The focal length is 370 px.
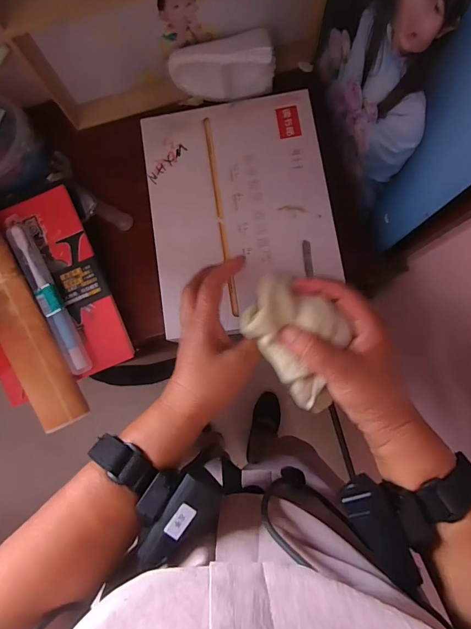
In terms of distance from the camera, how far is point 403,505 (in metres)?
0.27

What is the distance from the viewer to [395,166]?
14.82 inches

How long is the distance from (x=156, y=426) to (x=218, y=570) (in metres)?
0.11

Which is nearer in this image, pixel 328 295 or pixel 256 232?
pixel 328 295

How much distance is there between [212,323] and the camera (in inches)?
12.61

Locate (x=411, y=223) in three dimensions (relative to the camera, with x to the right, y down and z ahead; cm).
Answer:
(17.8, -9.3, 37.8)

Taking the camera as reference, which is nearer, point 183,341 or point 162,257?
point 183,341

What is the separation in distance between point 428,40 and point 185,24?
30.9 cm

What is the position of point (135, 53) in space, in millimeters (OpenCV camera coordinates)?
(-133, -345, 473)

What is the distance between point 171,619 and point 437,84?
1.289ft

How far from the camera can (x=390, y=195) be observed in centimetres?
40.3

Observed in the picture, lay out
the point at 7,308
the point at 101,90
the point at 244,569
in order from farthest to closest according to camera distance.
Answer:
the point at 101,90
the point at 7,308
the point at 244,569

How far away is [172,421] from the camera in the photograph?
0.961ft

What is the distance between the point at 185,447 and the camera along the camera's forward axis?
0.30 m

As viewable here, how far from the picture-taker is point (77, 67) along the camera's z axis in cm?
46.6

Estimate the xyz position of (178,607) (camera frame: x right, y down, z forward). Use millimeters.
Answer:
(-31, 156, 200)

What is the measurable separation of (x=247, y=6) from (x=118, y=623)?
598mm

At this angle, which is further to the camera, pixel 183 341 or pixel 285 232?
pixel 285 232

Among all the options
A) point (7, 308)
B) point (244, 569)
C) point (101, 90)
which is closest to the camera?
point (244, 569)

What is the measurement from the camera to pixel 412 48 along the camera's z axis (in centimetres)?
29.7

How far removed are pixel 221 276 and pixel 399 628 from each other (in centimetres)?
25.4

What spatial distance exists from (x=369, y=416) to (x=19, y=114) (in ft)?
1.73

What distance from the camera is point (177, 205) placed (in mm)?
449
